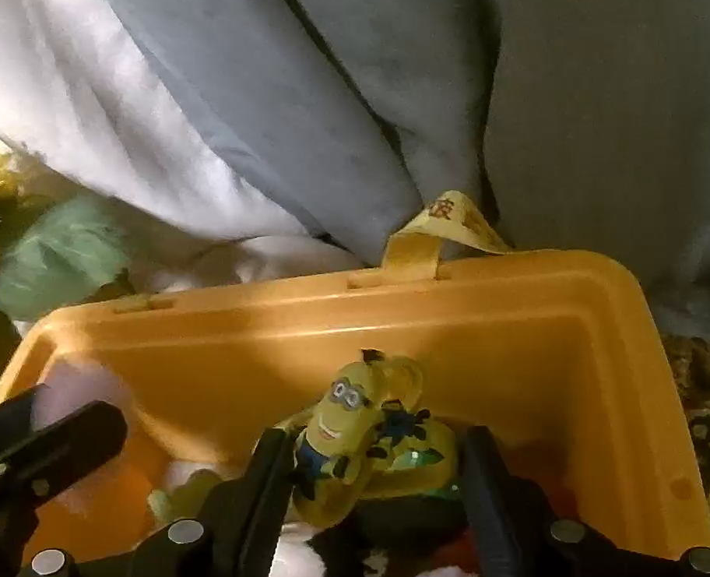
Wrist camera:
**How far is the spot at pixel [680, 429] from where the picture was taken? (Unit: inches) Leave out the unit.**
4.3

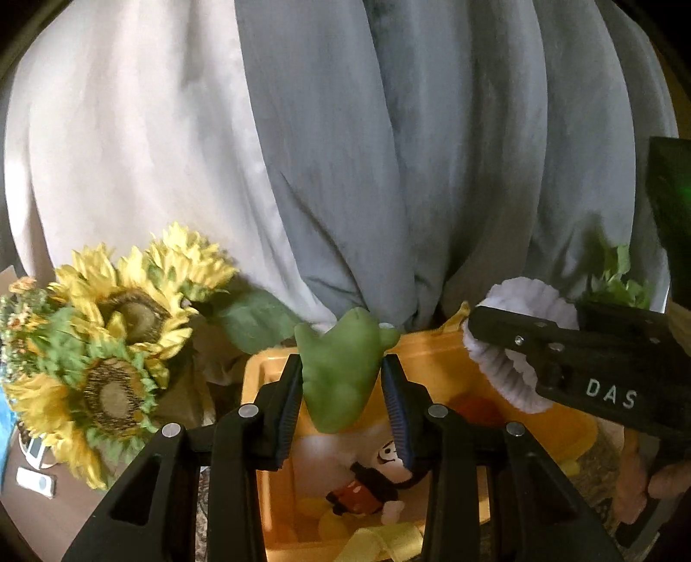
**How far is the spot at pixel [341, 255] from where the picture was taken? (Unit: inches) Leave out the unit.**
13.4

